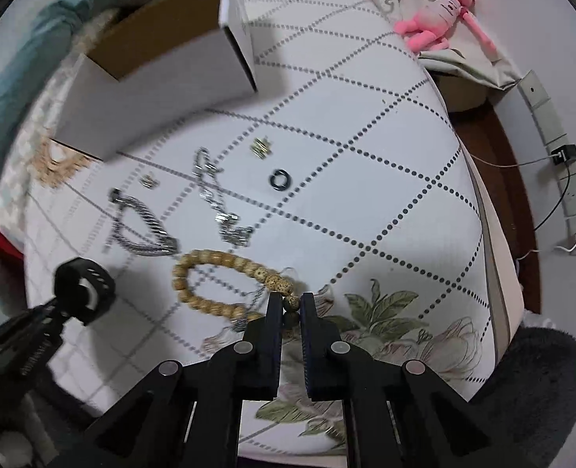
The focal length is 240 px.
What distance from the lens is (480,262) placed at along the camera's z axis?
0.429 ft

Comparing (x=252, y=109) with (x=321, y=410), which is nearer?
(x=321, y=410)

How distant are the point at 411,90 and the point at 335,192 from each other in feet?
0.346

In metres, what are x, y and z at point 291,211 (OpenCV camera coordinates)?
(0.002, -0.014, 0.151)

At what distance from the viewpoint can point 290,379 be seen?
14.1 centimetres

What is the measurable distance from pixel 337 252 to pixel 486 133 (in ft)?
2.511

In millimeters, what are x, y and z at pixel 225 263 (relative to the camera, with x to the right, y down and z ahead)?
(-41, 19, 154)

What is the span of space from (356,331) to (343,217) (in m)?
0.071

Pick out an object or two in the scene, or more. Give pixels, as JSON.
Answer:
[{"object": "wall power strip", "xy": [560, 175]}, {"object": "wooden bead bracelet", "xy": [213, 281]}, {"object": "pink plush toy", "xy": [438, 9]}]

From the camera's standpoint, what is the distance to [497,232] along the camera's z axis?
152 mm

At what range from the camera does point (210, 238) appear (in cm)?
15.8

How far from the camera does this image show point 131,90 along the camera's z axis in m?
0.122

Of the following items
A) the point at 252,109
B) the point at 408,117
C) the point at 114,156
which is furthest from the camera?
the point at 114,156

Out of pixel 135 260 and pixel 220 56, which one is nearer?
pixel 220 56

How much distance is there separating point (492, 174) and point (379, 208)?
2.211ft

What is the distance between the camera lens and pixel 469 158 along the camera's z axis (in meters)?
0.167

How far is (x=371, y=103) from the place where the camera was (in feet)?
0.487

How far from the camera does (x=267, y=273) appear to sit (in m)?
0.148
